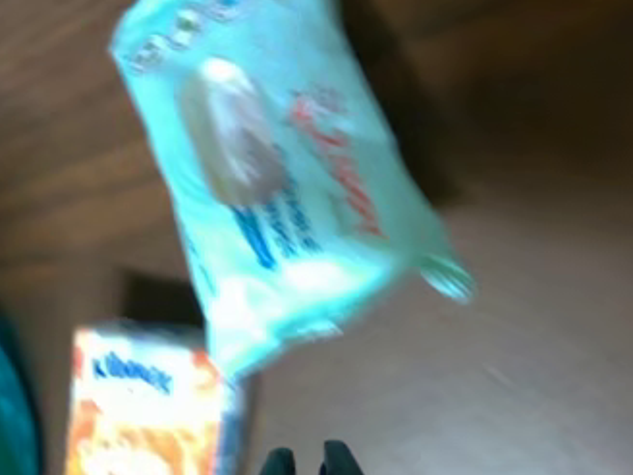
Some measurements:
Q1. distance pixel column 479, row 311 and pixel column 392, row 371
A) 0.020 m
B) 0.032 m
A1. B) 0.032 m

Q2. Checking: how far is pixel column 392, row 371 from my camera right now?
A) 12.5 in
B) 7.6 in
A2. B) 7.6 in

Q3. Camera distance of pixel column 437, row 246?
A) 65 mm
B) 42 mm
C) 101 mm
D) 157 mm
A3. D) 157 mm

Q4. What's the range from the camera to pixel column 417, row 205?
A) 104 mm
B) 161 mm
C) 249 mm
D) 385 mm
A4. B) 161 mm

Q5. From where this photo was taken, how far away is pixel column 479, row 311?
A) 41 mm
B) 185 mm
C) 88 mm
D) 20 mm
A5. B) 185 mm

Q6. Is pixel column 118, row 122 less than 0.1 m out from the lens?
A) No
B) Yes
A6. A) No

